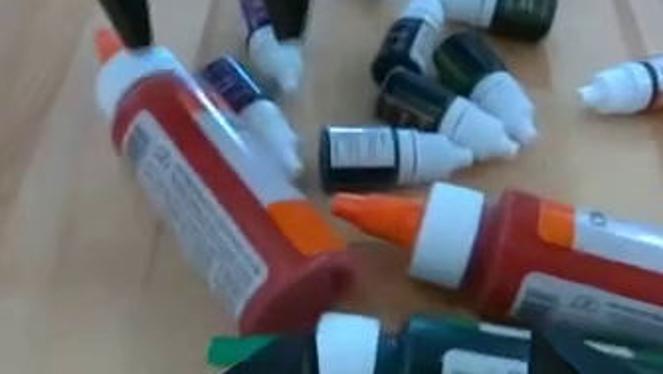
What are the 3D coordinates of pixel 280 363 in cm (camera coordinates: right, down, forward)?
(-0.7, 2.5, 8.8)

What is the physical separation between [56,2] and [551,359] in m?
0.23

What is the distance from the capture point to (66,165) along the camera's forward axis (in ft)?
0.68

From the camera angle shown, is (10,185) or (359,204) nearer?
(359,204)

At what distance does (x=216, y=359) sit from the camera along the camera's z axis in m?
0.15

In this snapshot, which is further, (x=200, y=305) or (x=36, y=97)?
(x=36, y=97)

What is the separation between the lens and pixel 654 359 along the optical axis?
145 millimetres

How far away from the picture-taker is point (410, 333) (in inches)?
5.50

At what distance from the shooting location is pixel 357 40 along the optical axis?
0.25 metres

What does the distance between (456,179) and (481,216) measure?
46 millimetres

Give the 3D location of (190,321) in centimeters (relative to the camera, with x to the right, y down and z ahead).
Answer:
(-3.8, 3.7, 17.5)

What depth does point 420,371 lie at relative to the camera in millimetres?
135

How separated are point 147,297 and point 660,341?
5.39 inches

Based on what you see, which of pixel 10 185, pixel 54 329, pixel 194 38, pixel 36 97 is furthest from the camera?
pixel 194 38

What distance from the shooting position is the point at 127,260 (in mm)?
187

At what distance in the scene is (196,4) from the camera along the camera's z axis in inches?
10.25

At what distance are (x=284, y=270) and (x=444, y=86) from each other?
0.368ft

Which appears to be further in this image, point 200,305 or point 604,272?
point 200,305

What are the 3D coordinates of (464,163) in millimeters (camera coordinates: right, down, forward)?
(42, -7, 204)

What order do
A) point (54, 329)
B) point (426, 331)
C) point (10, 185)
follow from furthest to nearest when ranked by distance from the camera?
point (10, 185) → point (54, 329) → point (426, 331)

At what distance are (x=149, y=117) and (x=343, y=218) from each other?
0.193 feet

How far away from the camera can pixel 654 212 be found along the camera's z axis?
0.21 metres

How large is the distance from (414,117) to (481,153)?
0.03 metres
